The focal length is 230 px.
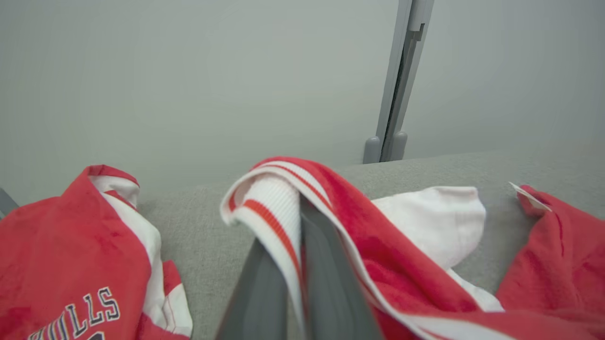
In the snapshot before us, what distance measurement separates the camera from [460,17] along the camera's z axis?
46.8 centimetres

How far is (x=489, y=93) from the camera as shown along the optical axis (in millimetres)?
583

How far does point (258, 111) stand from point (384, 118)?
319 mm

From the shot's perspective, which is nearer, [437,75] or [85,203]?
[85,203]

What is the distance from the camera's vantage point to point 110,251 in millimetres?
182

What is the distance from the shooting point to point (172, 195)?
28.8 centimetres

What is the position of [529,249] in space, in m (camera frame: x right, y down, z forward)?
(0.194, 0.058, 0.189)

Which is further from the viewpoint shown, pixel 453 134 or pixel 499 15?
pixel 453 134

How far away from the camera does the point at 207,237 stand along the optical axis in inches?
8.96

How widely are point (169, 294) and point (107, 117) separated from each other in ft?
1.636

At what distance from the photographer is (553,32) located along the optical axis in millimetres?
503

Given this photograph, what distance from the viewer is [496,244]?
20.5cm

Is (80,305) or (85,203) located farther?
(85,203)

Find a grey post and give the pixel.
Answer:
(400,86)

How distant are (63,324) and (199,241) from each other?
0.109 metres

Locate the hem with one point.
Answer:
(279, 208)

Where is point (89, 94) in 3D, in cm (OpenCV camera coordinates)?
(-43.8, -17.9, 44.9)

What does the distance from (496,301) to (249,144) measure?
0.522 metres

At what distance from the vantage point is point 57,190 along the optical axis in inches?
21.84
